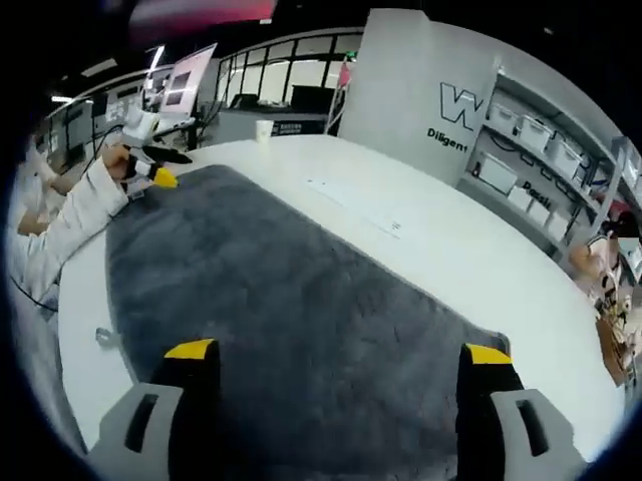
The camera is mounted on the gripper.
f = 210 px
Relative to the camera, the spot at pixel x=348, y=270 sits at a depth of 0.275 meters.
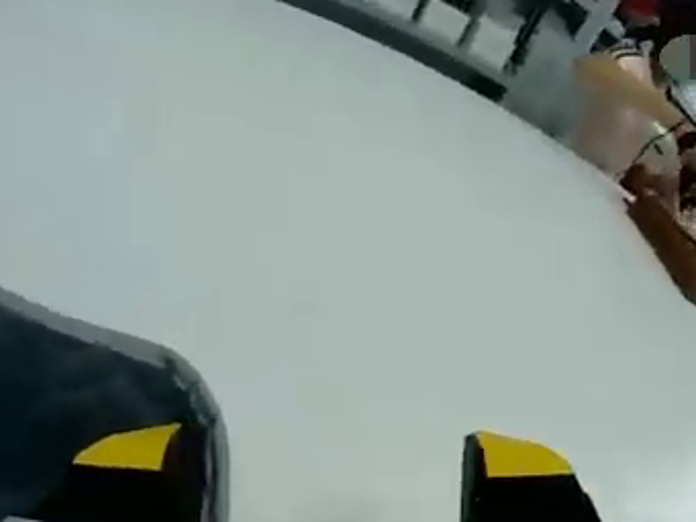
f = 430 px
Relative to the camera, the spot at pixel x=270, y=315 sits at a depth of 0.176 meters.
